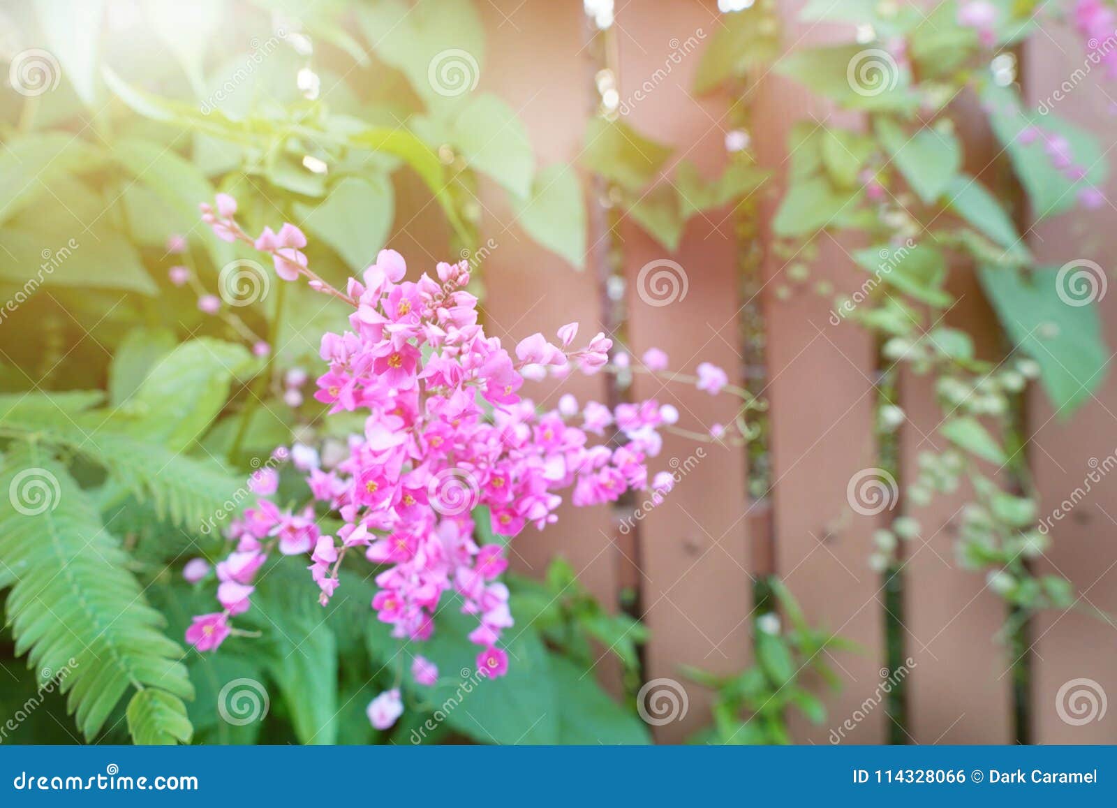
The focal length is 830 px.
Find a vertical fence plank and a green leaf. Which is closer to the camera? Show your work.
Vertical fence plank: at (932, 556), depth: about 55.4 cm
Green leaf: at (299, 655), depth: about 35.0 cm
Compare the depths: 35.0 < 55.4
Answer: green leaf
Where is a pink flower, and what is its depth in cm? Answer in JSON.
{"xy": [433, 454], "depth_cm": 26.5}
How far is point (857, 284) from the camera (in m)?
0.532
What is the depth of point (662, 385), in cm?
49.9
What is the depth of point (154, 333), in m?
0.420
